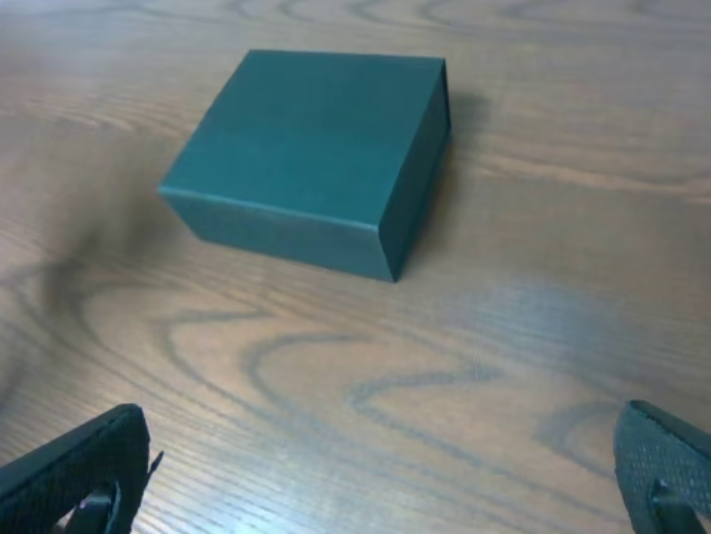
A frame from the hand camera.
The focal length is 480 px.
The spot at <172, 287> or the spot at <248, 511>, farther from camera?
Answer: the spot at <172, 287>
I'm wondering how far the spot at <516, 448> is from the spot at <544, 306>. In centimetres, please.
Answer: 10.8 cm
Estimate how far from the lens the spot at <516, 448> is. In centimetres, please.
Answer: 31.7 cm
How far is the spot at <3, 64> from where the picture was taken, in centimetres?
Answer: 75.8 cm
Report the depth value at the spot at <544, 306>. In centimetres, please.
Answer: 36.1 cm
